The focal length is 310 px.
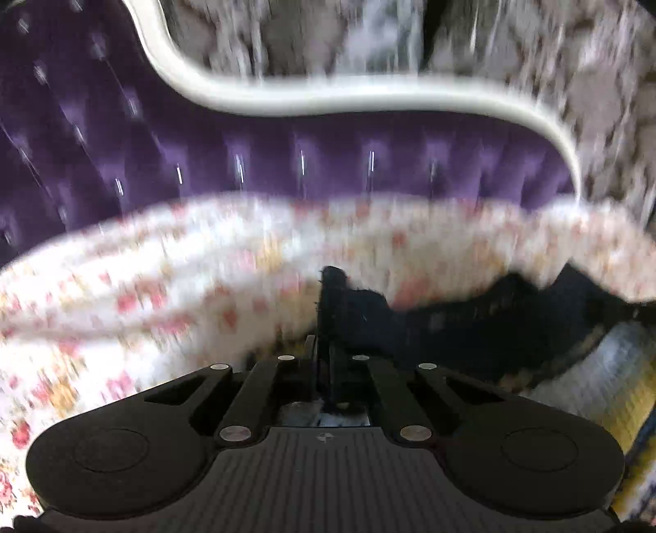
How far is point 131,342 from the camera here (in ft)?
0.596

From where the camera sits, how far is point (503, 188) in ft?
1.393

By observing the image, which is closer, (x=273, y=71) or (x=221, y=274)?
(x=221, y=274)

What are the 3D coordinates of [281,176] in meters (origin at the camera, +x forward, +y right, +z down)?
(0.406, -0.059, -0.136)

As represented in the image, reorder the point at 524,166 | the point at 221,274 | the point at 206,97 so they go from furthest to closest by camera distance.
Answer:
the point at 524,166
the point at 206,97
the point at 221,274

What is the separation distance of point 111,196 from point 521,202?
0.657 meters

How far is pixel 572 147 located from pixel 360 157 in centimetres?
46.4

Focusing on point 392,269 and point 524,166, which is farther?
point 524,166

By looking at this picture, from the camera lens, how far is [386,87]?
372 millimetres

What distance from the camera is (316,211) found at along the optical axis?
1.225 feet

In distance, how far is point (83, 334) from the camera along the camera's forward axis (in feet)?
0.602

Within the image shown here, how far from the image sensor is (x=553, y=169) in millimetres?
417

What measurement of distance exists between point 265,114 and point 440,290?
12.59 inches

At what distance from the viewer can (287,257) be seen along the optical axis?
0.284m

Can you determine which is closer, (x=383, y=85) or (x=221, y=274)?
(x=221, y=274)

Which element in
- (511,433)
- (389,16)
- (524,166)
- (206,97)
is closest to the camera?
(511,433)

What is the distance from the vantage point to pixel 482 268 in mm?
291

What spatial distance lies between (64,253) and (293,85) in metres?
0.377

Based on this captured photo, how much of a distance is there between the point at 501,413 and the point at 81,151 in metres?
0.501

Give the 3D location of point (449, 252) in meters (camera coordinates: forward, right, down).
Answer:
(0.314, 0.137, -0.024)

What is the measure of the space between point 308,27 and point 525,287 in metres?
0.427

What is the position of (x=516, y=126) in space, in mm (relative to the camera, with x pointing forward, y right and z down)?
(387, 319, -245)

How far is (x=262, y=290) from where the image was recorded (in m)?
0.242
